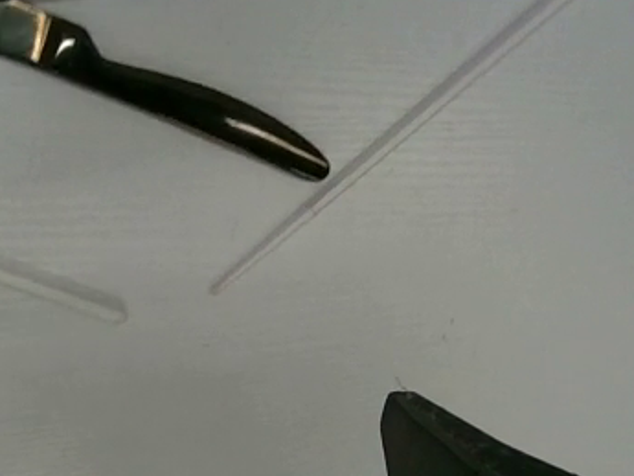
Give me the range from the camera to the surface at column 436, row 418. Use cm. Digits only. 12.5
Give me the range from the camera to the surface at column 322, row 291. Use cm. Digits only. 29.6
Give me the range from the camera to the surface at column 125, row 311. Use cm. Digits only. 26.6
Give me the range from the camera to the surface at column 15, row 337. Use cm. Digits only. 25.1
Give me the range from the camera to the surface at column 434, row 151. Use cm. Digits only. 30.8
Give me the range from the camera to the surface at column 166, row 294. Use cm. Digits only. 27.1
